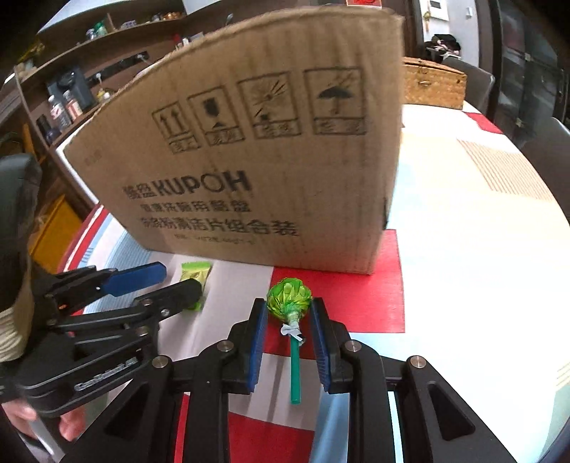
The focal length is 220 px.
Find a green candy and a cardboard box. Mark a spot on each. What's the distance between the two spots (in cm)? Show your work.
Green candy: at (289, 298), depth ≈ 11.2 cm
Cardboard box: at (256, 147), depth ≈ 7.7 cm
Difference in the image plane ≈ 6.6 cm
Depth difference = 11.2 - 7.7 = 3.5 cm
Total distance = √(difference in the image plane² + depth difference²) = √(6.6² + 3.5²) = 7.5 cm
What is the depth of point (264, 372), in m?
0.123
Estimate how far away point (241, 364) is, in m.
0.068
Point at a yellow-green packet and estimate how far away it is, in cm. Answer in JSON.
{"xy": [196, 270], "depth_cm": 16.6}
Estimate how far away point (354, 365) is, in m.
0.068
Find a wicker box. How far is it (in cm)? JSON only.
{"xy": [432, 84], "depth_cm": 27.4}
